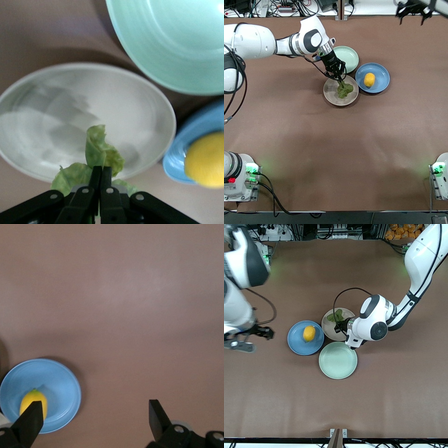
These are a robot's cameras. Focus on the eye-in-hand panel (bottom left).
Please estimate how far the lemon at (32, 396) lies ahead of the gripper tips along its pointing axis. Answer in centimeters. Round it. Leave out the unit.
25
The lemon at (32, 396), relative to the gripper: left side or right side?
left
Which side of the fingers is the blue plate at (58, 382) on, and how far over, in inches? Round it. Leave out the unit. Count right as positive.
-5
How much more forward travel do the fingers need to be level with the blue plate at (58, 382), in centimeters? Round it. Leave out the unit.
29
